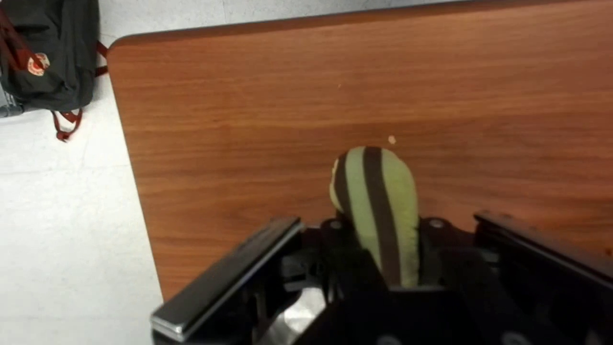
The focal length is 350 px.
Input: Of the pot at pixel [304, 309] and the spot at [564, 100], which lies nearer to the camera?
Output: the pot at pixel [304, 309]
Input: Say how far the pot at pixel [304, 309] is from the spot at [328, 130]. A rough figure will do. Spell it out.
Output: one hundred thirty-four millimetres
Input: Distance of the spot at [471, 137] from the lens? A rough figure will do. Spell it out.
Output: two hundred eighteen millimetres
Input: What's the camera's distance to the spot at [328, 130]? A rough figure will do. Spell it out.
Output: two hundred thirty millimetres
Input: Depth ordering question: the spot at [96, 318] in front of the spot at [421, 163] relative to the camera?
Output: no
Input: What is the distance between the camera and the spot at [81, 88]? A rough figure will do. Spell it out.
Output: nine hundred sixty-nine millimetres
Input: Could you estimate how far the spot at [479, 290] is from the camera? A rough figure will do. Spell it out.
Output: eighty-seven millimetres
